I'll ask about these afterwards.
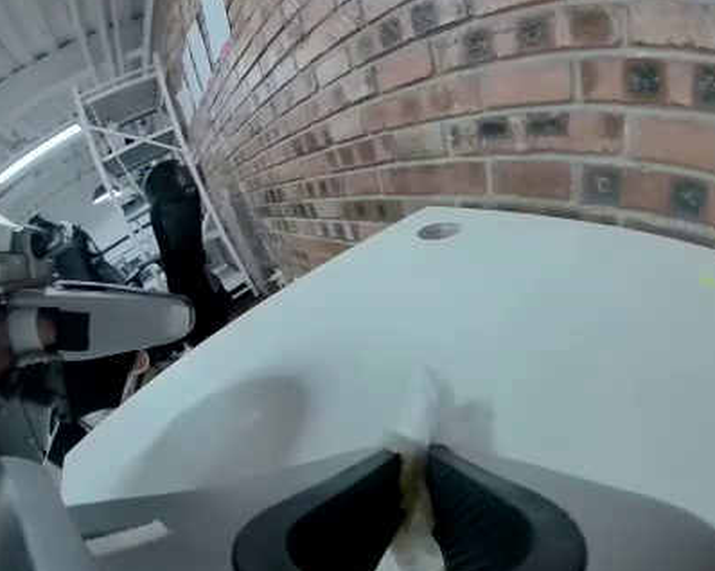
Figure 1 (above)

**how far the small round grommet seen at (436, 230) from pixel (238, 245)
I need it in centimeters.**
Roughly 192.4 centimetres

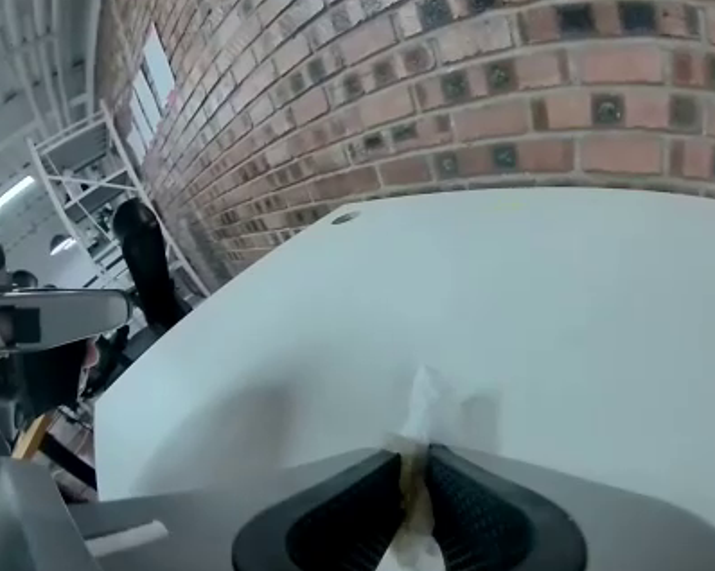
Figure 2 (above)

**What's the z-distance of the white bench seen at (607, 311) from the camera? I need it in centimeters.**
Roughly 13.1 centimetres

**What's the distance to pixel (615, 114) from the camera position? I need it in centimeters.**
Roughly 21.9 centimetres

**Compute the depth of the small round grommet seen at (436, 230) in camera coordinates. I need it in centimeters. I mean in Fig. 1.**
Roughly 34.4 centimetres

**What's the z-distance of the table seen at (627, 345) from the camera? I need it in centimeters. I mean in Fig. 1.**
Roughly 11.3 centimetres

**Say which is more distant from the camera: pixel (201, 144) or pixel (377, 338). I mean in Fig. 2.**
Pixel (201, 144)

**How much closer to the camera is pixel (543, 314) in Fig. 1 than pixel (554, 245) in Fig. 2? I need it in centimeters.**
5.0 centimetres

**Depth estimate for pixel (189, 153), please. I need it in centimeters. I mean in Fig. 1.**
Roughly 180.5 centimetres

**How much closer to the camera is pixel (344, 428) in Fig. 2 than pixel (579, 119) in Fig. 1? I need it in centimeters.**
6.8 centimetres

